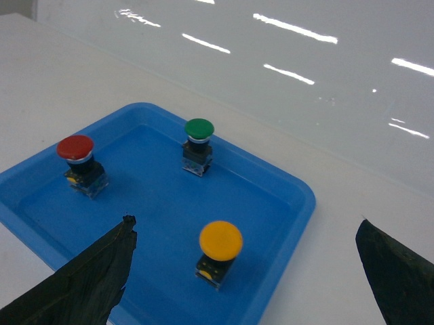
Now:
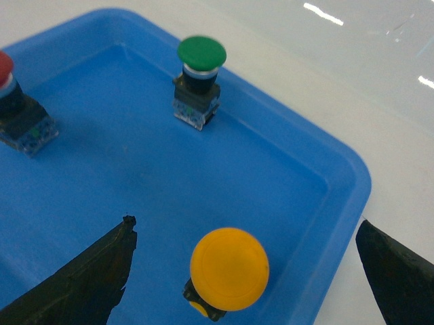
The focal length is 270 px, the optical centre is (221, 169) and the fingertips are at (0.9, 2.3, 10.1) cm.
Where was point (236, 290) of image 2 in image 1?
[224, 249]
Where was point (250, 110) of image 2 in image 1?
[234, 161]
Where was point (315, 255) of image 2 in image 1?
[278, 246]
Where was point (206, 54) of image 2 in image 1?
[202, 128]
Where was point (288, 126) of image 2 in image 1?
[259, 170]
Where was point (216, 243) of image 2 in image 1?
[212, 228]
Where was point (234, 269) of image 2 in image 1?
[223, 240]
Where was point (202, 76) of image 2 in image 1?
[200, 141]
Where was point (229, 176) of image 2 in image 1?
[221, 204]
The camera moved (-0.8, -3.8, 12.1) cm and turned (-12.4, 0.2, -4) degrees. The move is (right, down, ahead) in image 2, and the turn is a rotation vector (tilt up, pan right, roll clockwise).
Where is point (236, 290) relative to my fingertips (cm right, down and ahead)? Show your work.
Same point in image 1: (224, 249)
Lens distortion: small
With the camera's turn undone = (224, 249) rotated by (12.4, -0.2, 4) degrees = (220, 188)
Parallax in y = 188 - 290 = -102 px
Pixels from centre = 188 - 169 = 19 px
Depth = (focal length * move down - pixels from centre * move ahead) / parallax = (270 * (-3.8) - 19 * 12.1) / (-102) = (-1026 - 229.9) / (-102) = -1255.9 / (-102) = 12.3 cm
Right of the camera = (x - centre x) * depth / focal length = (236 - 221) * 12.3 / 270 = 0.7 cm
Down from the camera = (y - centre y) * depth / focal length = (290 - 169) * 12.3 / 270 = 5.5 cm
From the fingertips = (right, down, depth) - fingertips = (0.7, 5.5, 12.3) - (0.9, 2.3, 10.1) = (-0.2, 3.2, 2.2) cm
Between the fingers? no
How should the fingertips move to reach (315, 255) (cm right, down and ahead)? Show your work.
Same point in image 1: (278, 246)
Lens distortion: small
With the camera's turn undone = (278, 246) rotated by (12.4, -0.2, 4) degrees = (272, 189)
Parallax in y = 189 - 255 = -66 px
Pixels from centre = 189 - 169 = 20 px
Depth = (focal length * move down - pixels from centre * move ahead) / parallax = (270 * (-3.8) - 20 * 12.1) / (-66) = (-1026 - 242) / (-66) = -1268 / (-66) = 19.2 cm
Right of the camera = (x - centre x) * depth / focal length = (315 - 221) * 19.2 / 270 = 6.7 cm
Down from the camera = (y - centre y) * depth / focal length = (255 - 169) * 19.2 / 270 = 6.1 cm
From the fingertips = (right, down, depth) - fingertips = (6.7, 6.1, 19.2) - (0.9, 2.3, 10.1) = (5.8, 3.8, 9.1) cm
Between the fingers? no
